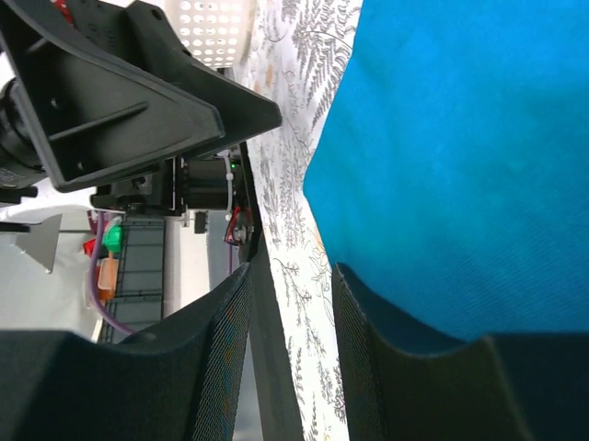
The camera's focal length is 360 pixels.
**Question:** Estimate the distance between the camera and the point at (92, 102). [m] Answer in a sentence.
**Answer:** It's about 0.163 m away.

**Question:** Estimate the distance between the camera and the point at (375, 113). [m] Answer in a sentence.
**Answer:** It's about 0.126 m away.

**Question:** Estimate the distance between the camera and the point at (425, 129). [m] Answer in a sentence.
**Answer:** It's about 0.100 m away.

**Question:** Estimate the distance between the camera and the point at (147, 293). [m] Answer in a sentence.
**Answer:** It's about 3.033 m away.

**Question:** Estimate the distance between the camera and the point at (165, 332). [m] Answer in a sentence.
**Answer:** It's about 0.078 m away.

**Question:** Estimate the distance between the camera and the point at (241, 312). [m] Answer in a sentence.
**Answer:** It's about 0.115 m away.

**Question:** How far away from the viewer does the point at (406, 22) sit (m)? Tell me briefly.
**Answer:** Close to 0.107 m.

